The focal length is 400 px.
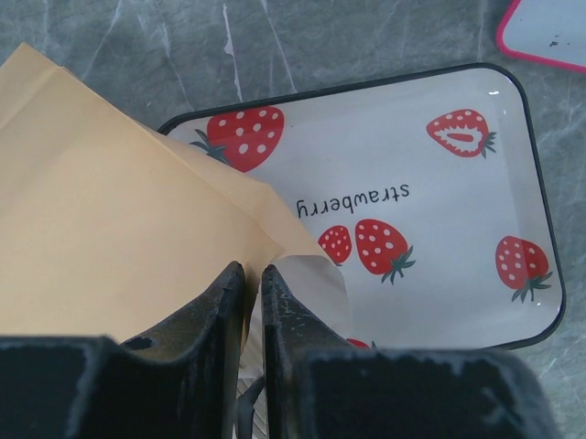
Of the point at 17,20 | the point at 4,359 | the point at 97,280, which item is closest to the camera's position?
the point at 4,359

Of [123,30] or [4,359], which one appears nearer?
[4,359]

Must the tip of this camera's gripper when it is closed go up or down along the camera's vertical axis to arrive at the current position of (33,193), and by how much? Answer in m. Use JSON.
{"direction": "up", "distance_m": 0.038}

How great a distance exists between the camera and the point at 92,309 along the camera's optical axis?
9.90 inches

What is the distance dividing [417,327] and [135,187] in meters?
0.28

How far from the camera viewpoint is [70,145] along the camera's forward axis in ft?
0.94

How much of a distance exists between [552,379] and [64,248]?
17.75 inches

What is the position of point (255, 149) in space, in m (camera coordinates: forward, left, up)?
(0.364, 0.035, 0.064)

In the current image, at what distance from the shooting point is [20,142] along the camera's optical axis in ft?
0.97

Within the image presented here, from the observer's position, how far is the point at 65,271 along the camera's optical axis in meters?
0.26

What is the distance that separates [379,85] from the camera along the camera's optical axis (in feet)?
1.21

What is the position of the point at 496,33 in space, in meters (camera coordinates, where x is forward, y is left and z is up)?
(0.396, -0.198, 0.182)

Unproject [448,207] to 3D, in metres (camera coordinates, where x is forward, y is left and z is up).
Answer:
(0.383, -0.147, 0.012)

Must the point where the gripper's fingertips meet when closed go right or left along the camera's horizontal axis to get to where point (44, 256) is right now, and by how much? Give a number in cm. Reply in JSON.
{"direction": "left", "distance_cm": 16.2}

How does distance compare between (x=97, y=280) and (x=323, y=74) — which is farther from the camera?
(x=323, y=74)

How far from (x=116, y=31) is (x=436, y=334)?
411mm

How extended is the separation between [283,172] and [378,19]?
0.17 meters

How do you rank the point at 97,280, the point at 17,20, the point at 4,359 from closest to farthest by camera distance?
the point at 4,359 < the point at 97,280 < the point at 17,20

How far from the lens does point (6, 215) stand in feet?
0.93

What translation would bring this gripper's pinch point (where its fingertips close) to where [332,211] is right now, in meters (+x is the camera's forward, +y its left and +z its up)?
(0.223, -0.052, 0.026)

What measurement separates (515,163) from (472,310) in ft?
0.48

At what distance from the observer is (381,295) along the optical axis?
0.38m

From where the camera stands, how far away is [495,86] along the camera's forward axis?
1.259ft

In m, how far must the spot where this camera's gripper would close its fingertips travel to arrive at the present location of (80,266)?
0.17

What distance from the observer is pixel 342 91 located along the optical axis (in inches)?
14.45

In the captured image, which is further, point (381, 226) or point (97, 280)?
point (381, 226)

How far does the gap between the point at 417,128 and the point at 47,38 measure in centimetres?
35.5
